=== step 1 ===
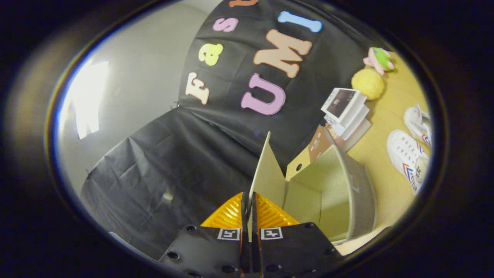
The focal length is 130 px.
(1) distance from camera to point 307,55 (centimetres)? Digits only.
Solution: 54.4
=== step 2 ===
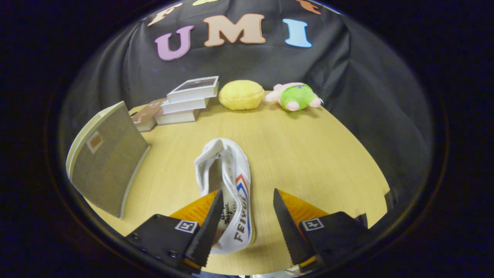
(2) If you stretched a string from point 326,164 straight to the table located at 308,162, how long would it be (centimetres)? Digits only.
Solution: 4.7
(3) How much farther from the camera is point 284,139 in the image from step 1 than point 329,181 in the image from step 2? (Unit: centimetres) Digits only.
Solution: 78.6
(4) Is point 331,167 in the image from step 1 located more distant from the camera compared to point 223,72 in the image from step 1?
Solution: No.
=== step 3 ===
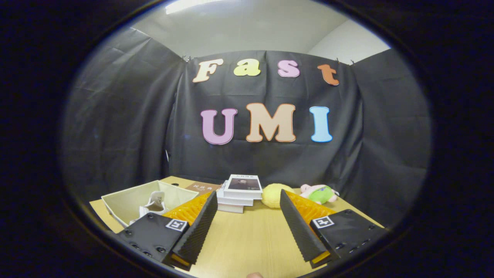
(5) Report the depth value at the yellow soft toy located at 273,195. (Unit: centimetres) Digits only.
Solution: 49.7
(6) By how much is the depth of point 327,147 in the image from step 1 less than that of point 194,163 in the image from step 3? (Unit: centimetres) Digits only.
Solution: 48.3
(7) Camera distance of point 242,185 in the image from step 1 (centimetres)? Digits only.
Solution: 90.6
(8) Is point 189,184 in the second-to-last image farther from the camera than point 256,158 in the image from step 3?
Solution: No.
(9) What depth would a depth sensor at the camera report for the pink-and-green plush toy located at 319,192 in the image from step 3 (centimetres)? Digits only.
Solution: 45.2
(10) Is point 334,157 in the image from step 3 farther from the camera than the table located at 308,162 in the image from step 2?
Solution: Yes.
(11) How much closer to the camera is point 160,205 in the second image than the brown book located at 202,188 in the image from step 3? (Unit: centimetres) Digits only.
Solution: 43.3
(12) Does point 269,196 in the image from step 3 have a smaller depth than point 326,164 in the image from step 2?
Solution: No.
